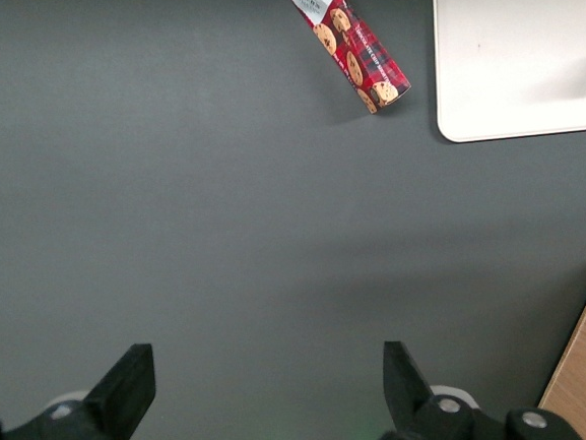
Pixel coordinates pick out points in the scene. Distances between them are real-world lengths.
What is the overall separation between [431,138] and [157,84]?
0.41 m

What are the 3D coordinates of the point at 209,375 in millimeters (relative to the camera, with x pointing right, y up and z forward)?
(-140, -261, 661)

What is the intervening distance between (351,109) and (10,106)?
50.3cm

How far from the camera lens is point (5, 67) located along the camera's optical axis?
566 mm

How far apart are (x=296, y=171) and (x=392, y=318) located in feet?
0.94

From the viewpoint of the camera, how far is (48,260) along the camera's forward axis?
2.037 feet

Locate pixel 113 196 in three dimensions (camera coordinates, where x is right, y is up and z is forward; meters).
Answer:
(-0.275, 0.036, 0.602)

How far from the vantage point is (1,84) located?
1.871 feet

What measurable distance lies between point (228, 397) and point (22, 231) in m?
0.42

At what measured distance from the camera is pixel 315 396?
67.0cm

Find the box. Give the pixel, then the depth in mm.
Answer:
(345, 41), 512 mm

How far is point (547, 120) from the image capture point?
0.58m

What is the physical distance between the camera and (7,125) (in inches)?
22.89

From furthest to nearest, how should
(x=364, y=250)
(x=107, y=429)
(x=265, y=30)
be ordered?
(x=364, y=250) > (x=265, y=30) > (x=107, y=429)

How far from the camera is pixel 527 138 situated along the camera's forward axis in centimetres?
59.1

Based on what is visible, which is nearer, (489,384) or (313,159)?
(313,159)

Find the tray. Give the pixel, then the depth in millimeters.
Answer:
(524,49), 565 millimeters

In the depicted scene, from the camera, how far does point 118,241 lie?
0.62 m

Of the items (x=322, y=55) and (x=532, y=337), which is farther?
(x=532, y=337)
